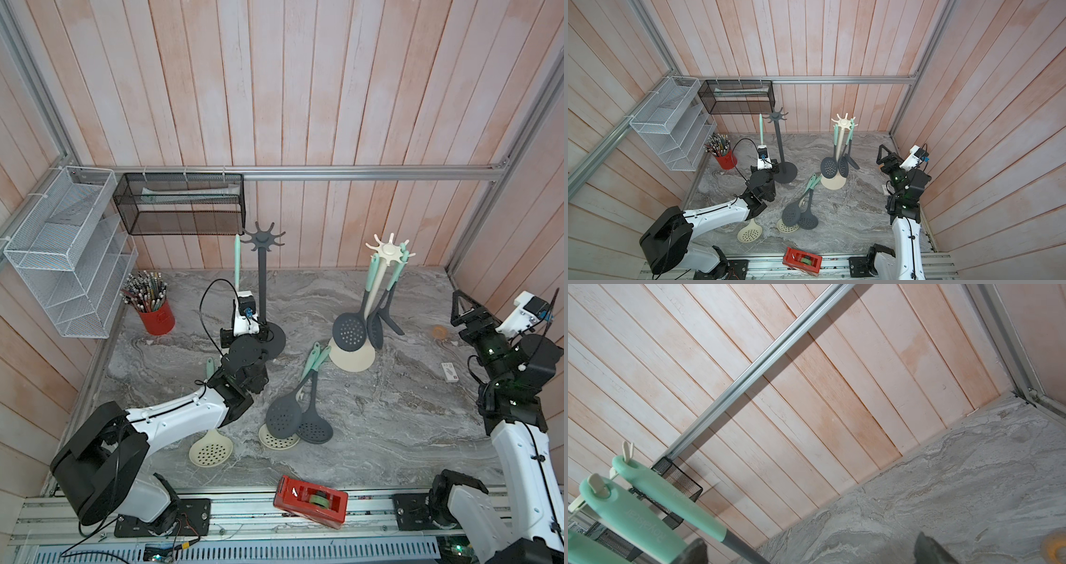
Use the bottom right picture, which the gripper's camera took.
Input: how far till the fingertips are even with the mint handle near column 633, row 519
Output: Approx. 6.3 cm
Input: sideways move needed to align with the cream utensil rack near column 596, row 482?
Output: Left by 15.2 cm
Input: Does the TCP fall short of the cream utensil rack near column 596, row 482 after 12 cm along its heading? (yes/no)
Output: No
